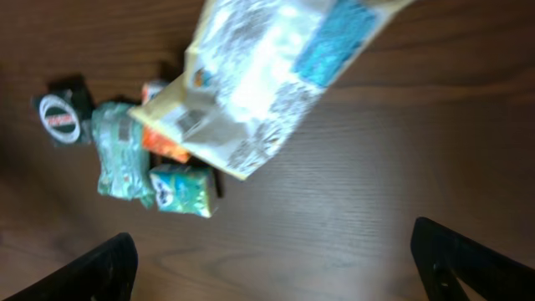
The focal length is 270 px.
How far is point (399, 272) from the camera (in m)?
0.292
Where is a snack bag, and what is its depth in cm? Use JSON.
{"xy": [182, 183], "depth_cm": 28.8}
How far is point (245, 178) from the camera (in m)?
0.275
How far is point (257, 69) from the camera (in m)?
0.203
